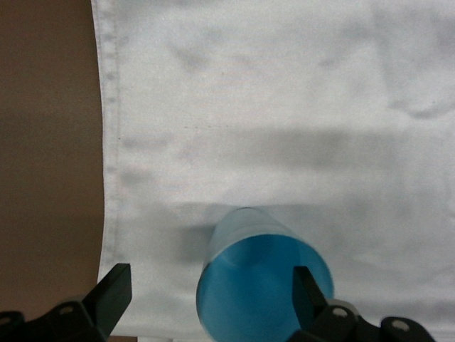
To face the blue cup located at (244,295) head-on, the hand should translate 0.021 m right and 0.028 m down.
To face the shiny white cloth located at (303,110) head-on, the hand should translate 0.069 m right and 0.107 m up.
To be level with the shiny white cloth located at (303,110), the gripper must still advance 0.063 m.
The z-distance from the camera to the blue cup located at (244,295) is 0.197 m.
